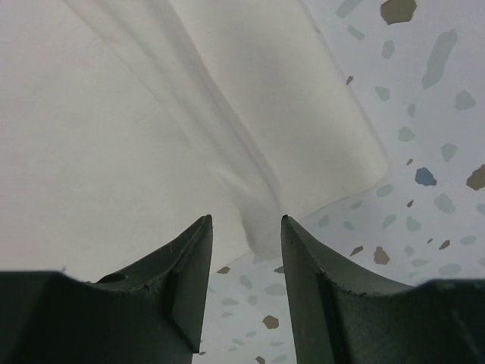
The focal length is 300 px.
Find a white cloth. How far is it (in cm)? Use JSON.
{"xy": [155, 114], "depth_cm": 18.2}
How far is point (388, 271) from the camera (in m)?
0.248
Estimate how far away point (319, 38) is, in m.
0.165
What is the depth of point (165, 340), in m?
0.068
